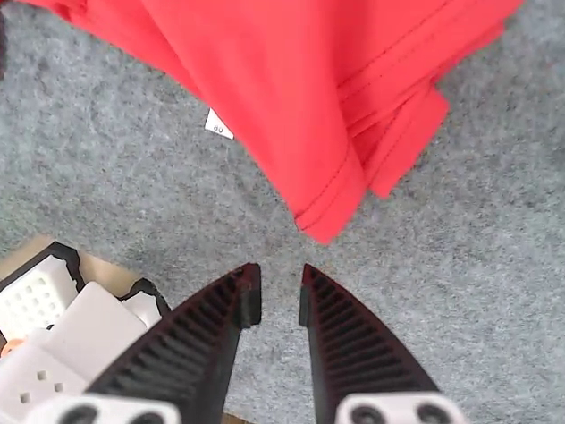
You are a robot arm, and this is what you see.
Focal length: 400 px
From the viewpoint of this photo, the point at column 26, row 371 is 19.3 cm away.
The camera's distance to the point at column 537, row 282 comes out to 21.3 cm.
The distance from the camera to the point at column 281, row 202 is 20.8 cm.
The range from the camera to the point at column 88, row 208 is 22.3 cm.
In this image, the depth of the point at column 544, row 203 is roughly 19.1 cm.
